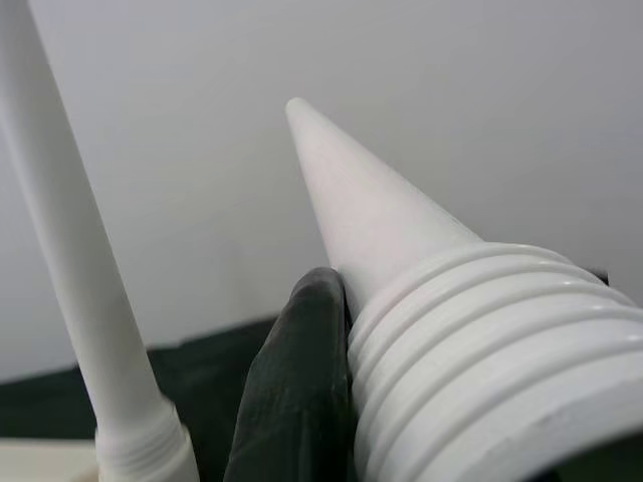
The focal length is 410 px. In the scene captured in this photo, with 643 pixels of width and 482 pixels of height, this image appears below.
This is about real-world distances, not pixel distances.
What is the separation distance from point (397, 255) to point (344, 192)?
3.0 cm

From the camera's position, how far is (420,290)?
64 millimetres

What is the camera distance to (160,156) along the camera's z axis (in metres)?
0.467

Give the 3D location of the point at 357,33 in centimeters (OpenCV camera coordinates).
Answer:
(3.8, -21.0, 42.5)

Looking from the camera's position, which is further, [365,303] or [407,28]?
[407,28]

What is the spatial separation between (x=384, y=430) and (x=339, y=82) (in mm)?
425

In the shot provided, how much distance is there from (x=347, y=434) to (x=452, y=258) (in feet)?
0.106

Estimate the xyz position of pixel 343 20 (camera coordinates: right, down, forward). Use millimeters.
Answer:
(23, -222, 422)

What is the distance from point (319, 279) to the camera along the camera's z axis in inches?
3.06

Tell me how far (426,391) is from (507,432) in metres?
0.012

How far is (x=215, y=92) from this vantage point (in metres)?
0.451

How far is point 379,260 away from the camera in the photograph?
8.0 centimetres

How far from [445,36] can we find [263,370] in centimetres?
44.8

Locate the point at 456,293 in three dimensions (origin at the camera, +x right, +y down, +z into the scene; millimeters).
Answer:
(21, 9, 64)

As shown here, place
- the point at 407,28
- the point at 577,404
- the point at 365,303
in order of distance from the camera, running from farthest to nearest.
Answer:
the point at 407,28 > the point at 365,303 > the point at 577,404

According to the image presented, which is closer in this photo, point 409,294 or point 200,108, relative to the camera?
point 409,294

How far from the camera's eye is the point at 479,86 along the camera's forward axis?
1.446 feet

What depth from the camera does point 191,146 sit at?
1.533 ft

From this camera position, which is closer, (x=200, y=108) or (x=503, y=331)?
(x=503, y=331)

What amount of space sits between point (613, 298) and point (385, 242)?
0.133ft

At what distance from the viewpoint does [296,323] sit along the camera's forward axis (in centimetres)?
6.6

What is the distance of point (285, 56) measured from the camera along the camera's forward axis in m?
0.437

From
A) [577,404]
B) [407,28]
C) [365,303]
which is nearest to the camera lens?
[577,404]
